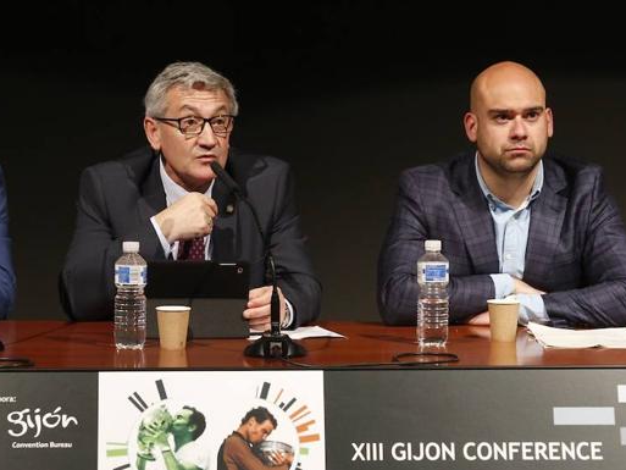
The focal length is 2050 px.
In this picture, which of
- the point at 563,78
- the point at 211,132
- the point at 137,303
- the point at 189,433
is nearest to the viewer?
the point at 189,433

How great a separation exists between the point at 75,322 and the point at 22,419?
75.2 inches

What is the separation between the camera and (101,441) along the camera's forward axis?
13.5 ft

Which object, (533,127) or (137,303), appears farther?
(533,127)

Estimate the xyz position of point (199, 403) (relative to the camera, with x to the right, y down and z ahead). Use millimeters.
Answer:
(-230, 341, 4160)

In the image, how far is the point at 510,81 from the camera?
6.44 metres

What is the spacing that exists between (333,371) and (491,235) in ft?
7.66

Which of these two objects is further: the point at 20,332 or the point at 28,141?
the point at 28,141

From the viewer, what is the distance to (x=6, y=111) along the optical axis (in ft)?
32.2

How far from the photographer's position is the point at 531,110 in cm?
637

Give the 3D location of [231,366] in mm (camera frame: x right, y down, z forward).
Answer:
(-169, 273, 4248)

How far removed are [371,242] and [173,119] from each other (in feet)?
13.1

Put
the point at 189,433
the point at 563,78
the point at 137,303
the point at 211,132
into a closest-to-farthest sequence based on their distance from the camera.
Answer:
the point at 189,433 < the point at 137,303 < the point at 211,132 < the point at 563,78

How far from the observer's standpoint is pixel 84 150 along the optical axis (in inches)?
388

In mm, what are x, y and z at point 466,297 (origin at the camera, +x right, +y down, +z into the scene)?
(439, 178, 5850)

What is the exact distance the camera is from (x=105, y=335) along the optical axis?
548cm

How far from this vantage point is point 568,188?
6.61 meters

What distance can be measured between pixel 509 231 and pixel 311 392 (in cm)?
248

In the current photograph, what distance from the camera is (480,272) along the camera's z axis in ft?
21.2

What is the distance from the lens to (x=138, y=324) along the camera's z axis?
5.06 metres

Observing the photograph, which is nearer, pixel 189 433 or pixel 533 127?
pixel 189 433

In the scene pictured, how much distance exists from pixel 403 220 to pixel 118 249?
101 cm

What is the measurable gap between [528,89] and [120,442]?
105 inches
